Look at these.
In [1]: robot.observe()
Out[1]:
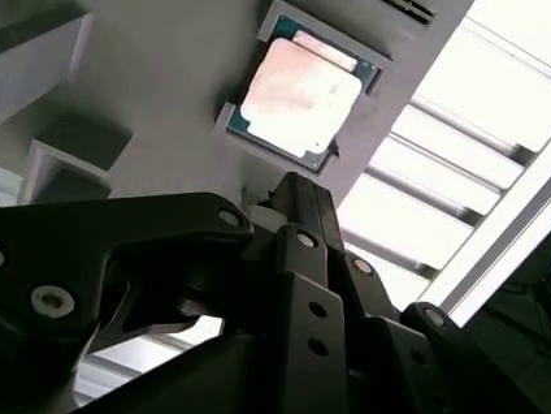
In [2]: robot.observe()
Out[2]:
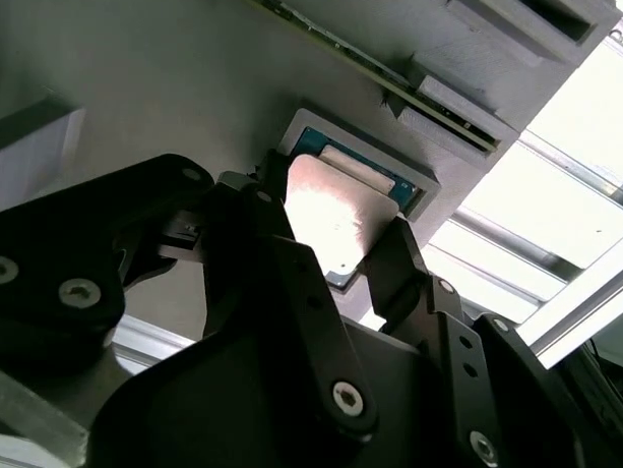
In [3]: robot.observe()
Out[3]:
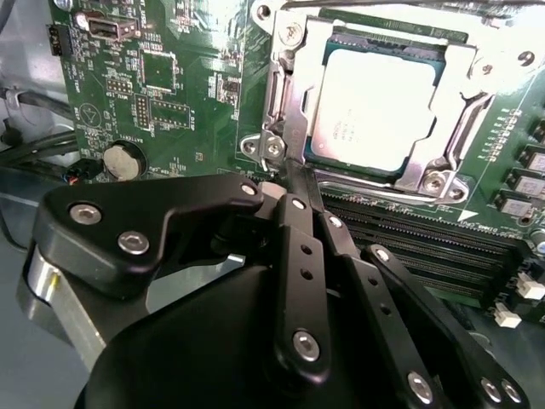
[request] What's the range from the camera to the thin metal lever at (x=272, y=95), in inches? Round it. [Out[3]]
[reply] The thin metal lever at (x=272, y=95) is at a depth of 5 in.
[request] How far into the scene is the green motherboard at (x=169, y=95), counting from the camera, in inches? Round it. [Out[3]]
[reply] The distance between the lens and the green motherboard at (x=169, y=95) is 6 in.
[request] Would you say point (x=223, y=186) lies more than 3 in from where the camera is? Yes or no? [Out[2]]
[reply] yes
